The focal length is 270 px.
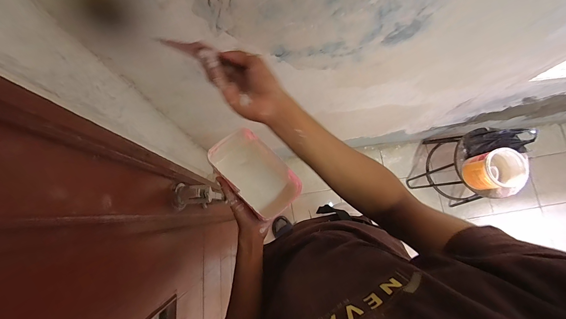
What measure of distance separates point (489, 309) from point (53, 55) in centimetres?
59.3

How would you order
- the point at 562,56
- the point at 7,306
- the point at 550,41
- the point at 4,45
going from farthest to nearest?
the point at 562,56
the point at 550,41
the point at 4,45
the point at 7,306

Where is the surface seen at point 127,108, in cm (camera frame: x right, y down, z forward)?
(-33.5, -10.8, 57.6)

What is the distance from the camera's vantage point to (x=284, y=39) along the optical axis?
0.518 m

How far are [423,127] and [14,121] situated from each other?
146.2 centimetres

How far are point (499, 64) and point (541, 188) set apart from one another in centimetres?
129.9

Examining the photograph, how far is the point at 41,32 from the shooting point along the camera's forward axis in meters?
0.374

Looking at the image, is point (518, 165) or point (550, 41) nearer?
point (550, 41)

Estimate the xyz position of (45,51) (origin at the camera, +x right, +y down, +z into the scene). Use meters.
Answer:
(-0.334, -0.151, 0.376)

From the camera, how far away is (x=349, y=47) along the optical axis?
0.577 meters

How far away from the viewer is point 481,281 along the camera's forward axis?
0.235 m

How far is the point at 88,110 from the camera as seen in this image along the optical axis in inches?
17.55

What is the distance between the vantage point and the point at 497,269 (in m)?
0.236

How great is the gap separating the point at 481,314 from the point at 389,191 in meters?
0.211

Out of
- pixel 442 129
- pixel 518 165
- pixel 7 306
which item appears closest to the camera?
pixel 7 306

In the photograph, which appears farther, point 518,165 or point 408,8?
point 518,165

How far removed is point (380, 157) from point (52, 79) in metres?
1.532

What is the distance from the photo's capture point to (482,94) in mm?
1003

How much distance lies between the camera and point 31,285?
297 mm

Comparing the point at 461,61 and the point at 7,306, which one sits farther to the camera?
the point at 461,61

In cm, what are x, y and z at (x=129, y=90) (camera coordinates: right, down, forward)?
(-34.0, -15.2, 59.3)

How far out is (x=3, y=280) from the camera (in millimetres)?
271

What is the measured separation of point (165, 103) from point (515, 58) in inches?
40.21
